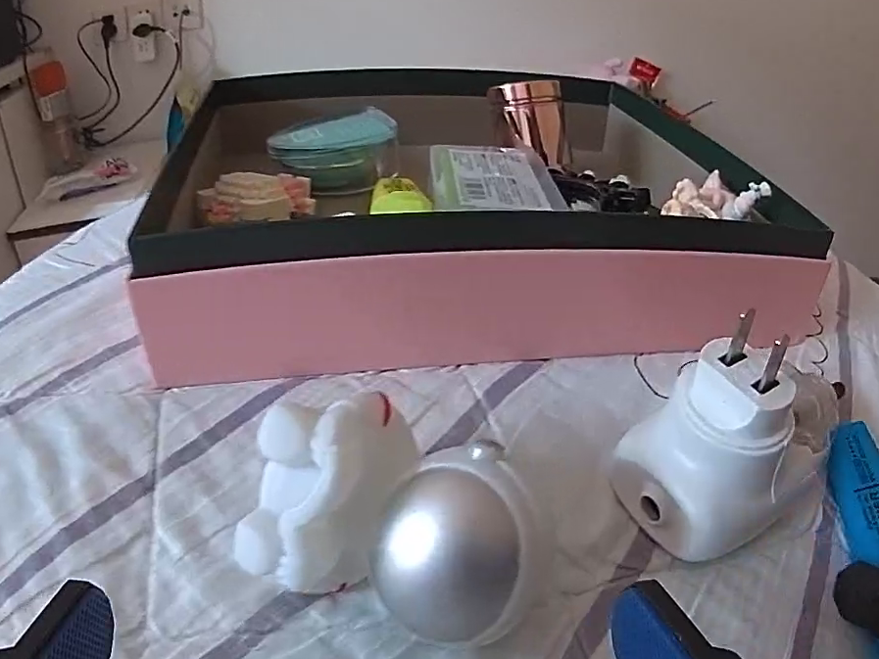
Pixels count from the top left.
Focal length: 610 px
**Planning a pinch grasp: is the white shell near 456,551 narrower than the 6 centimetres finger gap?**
Yep

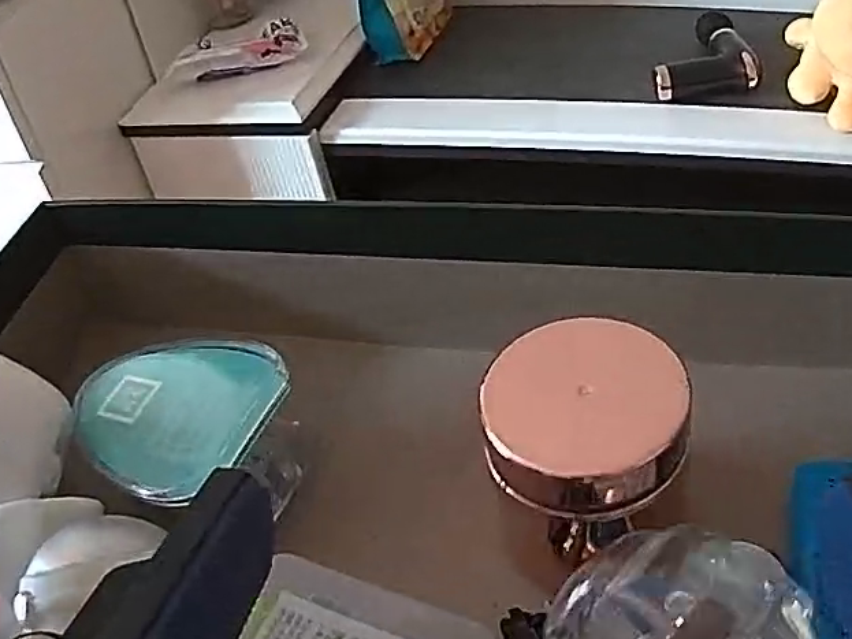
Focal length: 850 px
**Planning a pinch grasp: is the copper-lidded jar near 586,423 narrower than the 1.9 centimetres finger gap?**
Nope

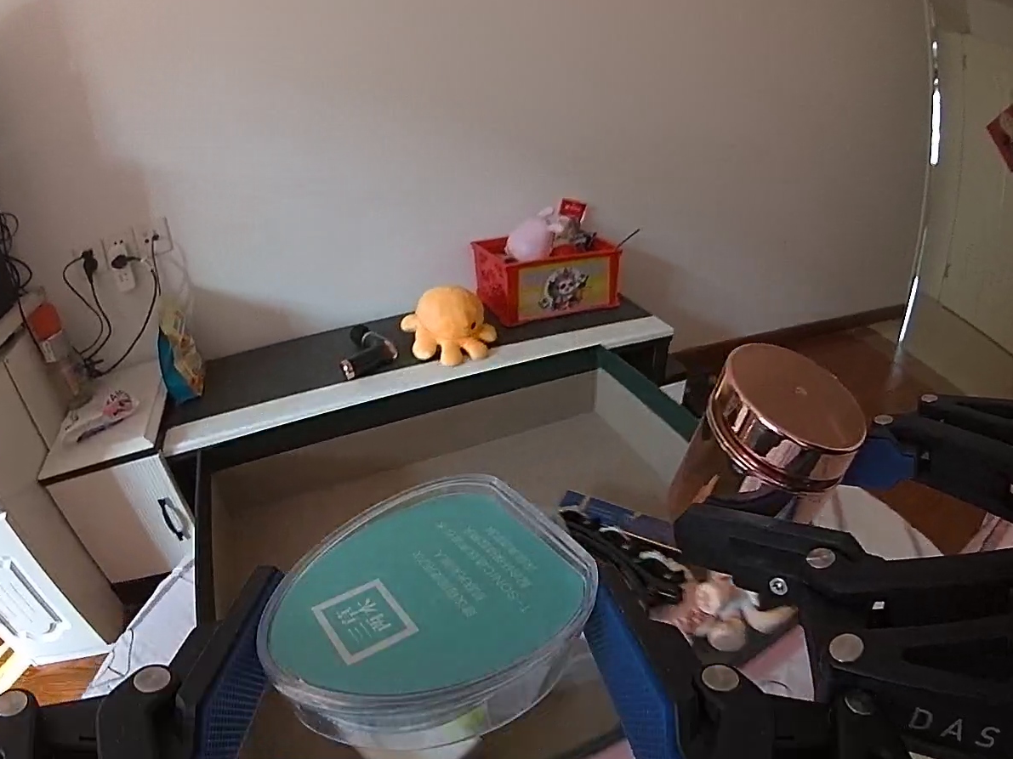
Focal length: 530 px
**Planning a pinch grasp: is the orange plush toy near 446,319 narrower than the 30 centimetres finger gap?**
Yep

